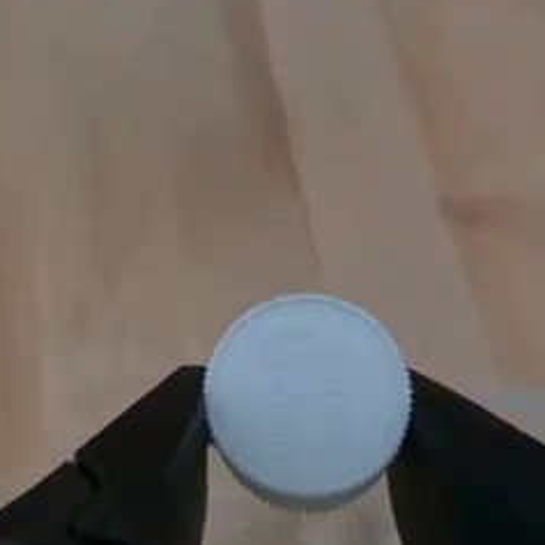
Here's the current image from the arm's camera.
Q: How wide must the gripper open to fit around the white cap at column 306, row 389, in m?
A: Roughly 0.027 m
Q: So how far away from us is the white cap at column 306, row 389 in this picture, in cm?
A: Roughly 9.4 cm
